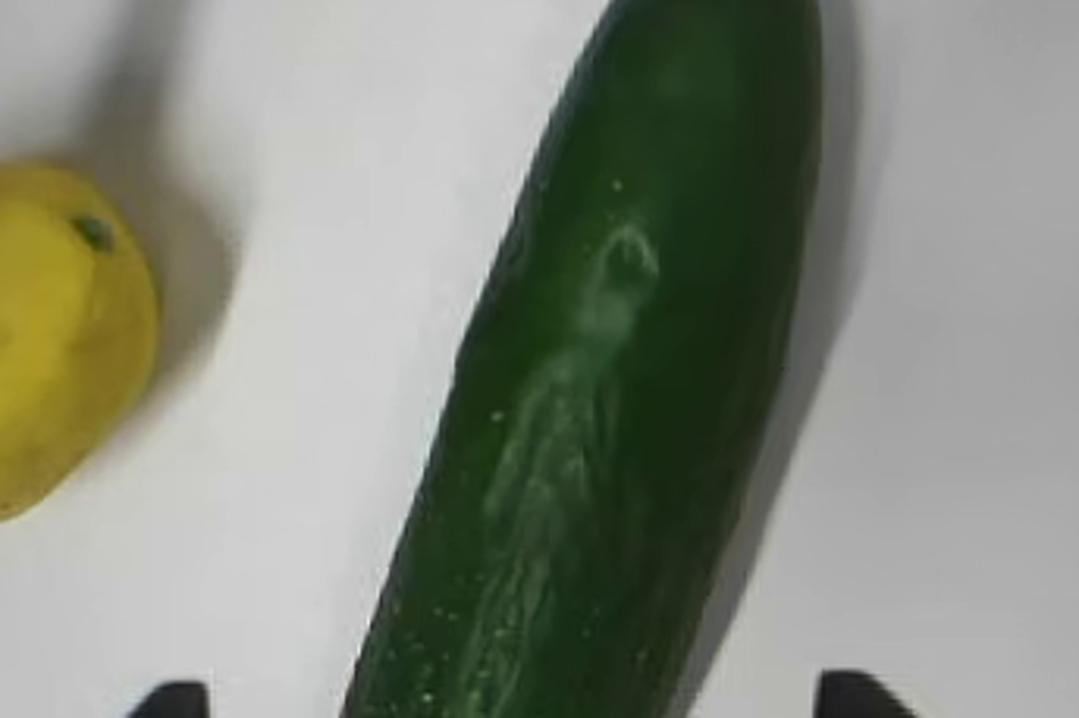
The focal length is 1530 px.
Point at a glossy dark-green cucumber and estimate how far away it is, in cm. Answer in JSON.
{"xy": [622, 352], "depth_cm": 18.5}
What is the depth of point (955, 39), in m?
0.196
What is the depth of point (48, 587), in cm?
25.9
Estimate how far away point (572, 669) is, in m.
0.198
